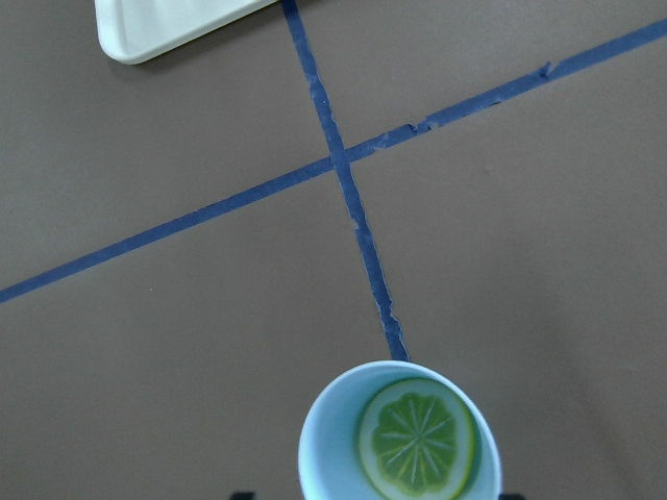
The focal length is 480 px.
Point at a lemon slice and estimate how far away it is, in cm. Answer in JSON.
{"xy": [418, 445], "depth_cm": 24.1}
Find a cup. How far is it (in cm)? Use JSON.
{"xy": [331, 474], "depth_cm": 21.3}
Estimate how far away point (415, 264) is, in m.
0.277
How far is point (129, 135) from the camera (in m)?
0.358
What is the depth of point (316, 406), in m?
0.196
